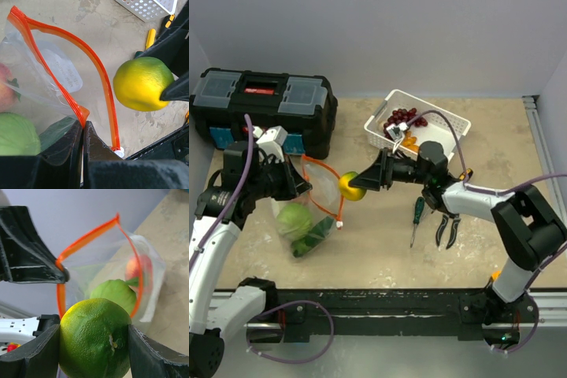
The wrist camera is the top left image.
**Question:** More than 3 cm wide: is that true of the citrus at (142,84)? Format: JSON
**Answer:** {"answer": true}

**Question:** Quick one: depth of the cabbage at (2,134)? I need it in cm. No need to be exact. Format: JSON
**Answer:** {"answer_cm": 21}

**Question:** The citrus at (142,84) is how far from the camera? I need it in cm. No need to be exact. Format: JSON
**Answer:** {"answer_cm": 19}

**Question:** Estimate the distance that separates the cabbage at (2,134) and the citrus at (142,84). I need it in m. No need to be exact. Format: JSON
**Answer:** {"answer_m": 0.18}

